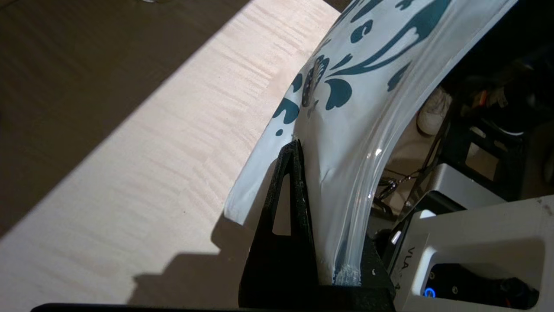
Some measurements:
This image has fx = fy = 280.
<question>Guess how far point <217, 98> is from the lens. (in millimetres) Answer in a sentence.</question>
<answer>Point <217, 98> lies at roughly 276 millimetres from the camera.</answer>
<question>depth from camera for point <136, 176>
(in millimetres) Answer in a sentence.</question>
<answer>The depth of point <136, 176> is 233 millimetres.</answer>
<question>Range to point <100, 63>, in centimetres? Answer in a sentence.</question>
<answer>Seen from the camera, point <100, 63> lies at a depth of 25.8 centimetres.</answer>
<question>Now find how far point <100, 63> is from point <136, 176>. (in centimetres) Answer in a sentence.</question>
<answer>The real-world distance between point <136, 176> and point <100, 63> is approximately 11.6 centimetres.</answer>
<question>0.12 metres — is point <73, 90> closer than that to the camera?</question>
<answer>no</answer>
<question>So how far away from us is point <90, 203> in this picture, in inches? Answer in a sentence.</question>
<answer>From the viewpoint of this photo, point <90, 203> is 8.6 inches away.</answer>
